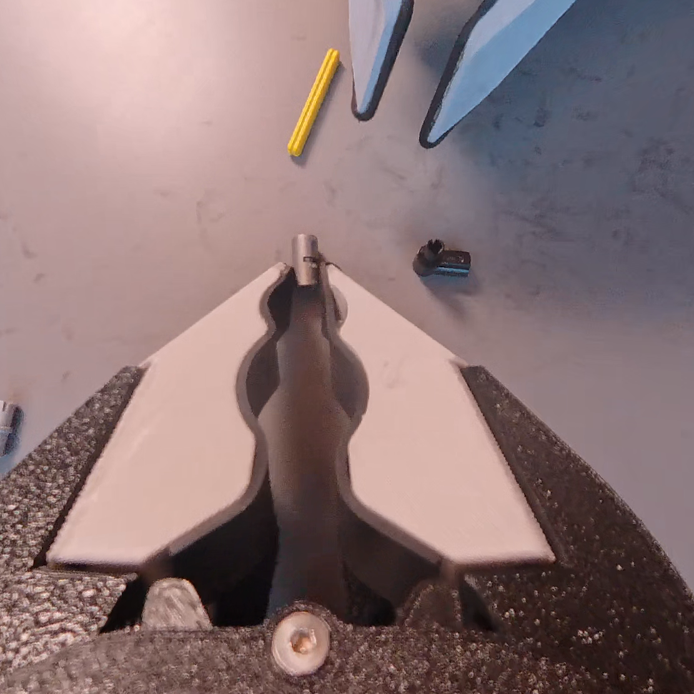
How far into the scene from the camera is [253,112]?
163 mm

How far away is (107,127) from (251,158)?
51mm

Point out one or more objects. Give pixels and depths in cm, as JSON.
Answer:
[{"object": "grey pin", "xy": [2, 429], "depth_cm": 13.9}, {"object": "yellow axle", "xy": [313, 102], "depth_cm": 15.9}, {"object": "small black connector", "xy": [441, 259], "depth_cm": 14.7}]

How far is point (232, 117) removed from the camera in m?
0.16

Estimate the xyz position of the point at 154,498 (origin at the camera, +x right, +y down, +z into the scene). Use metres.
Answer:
(-0.028, 0.021, 0.071)

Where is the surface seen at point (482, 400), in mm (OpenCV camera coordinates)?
(24, 9, 92)

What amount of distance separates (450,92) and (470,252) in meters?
0.05

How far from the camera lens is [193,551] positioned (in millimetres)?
65

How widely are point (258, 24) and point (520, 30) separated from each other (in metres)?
0.10

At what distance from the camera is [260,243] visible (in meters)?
0.16

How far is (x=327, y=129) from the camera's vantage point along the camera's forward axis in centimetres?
16.3

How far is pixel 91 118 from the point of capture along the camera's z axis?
162mm

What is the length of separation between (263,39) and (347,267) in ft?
0.29

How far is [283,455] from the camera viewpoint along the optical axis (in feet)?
0.47

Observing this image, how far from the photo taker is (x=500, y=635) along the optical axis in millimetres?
60
